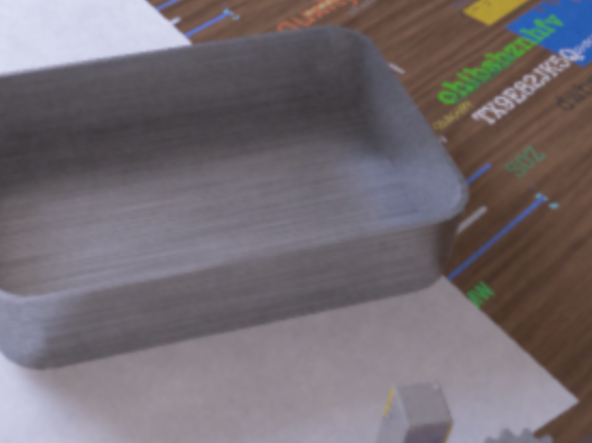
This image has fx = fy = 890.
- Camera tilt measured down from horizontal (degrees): 45
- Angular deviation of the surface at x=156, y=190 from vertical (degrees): 90
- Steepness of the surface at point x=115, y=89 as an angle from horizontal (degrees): 90
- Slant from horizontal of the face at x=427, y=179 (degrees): 90
